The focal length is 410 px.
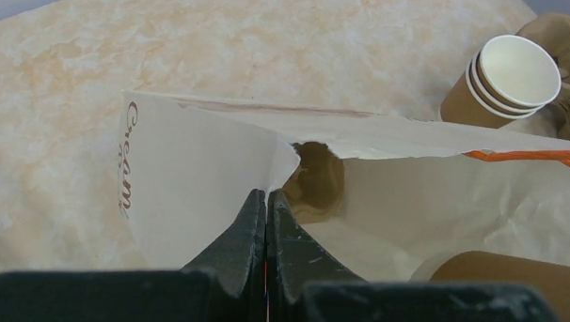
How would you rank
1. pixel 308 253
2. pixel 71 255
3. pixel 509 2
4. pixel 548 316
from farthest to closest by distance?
pixel 509 2 > pixel 71 255 > pixel 308 253 > pixel 548 316

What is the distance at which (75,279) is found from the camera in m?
0.033

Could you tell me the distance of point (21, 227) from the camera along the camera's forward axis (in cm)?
40.4

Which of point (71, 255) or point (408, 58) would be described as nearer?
point (71, 255)

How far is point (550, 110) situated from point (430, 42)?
0.182m

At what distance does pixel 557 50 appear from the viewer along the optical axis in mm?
548

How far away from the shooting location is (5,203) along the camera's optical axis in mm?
410

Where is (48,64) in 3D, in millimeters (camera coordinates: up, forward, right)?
(118, 476, -288)

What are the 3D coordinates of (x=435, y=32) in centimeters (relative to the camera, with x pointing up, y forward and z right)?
(18.6, 58.9, 21.7)

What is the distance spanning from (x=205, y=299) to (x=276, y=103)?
1.568ft

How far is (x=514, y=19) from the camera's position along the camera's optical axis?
0.623m

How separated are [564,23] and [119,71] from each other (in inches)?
22.41

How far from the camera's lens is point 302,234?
4.05 inches

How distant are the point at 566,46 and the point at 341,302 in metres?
0.644

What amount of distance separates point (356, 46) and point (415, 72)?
8.7cm

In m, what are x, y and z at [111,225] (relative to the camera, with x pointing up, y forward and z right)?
(-0.068, 0.420, -0.183)

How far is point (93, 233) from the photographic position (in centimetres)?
41.4

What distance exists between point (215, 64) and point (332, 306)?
1.661 ft

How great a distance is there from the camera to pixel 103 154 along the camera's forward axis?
447mm

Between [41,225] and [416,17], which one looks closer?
[41,225]

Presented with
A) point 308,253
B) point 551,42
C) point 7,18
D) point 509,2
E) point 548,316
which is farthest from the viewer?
point 509,2

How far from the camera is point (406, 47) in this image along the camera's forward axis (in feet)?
1.873

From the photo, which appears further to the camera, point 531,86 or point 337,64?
point 337,64
